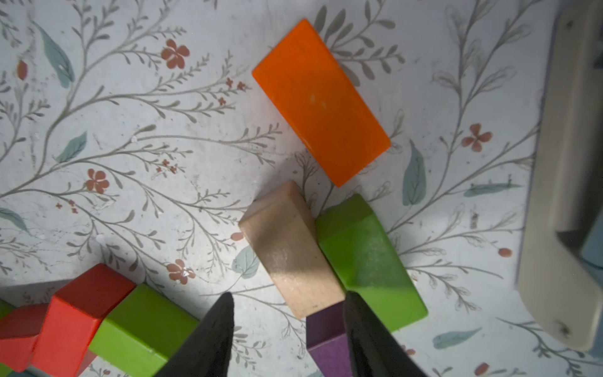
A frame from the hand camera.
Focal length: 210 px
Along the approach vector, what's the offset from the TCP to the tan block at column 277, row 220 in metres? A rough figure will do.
0.02 metres
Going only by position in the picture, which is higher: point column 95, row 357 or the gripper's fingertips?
the gripper's fingertips
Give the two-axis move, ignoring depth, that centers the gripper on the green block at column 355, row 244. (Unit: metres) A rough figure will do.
right by 0.03 metres / up by 0.02 metres
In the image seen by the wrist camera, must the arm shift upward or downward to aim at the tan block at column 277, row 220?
up
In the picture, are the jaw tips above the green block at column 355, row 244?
no
